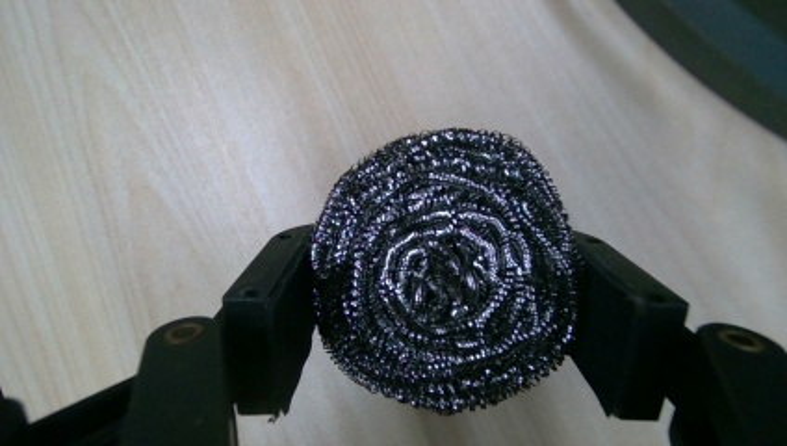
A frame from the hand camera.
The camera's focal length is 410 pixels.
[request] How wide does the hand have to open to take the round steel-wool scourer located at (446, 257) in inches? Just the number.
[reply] 2
